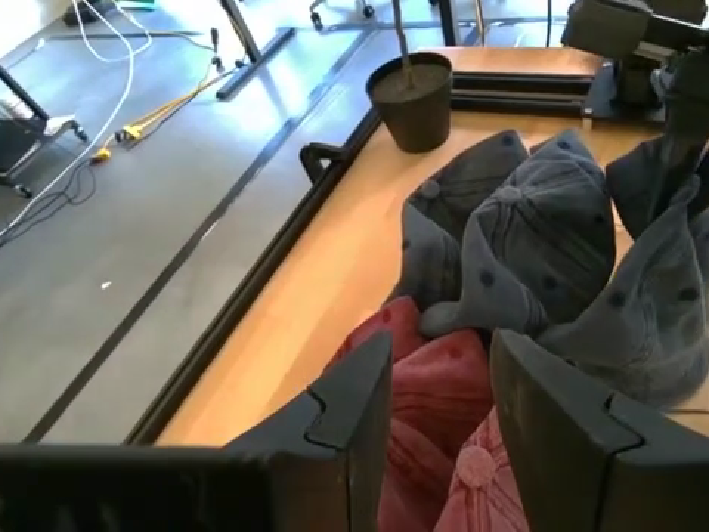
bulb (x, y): Not in view
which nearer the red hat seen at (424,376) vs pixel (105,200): The red hat seen at (424,376)
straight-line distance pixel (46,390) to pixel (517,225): 1980 mm
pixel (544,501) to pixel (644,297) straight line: 245 mm
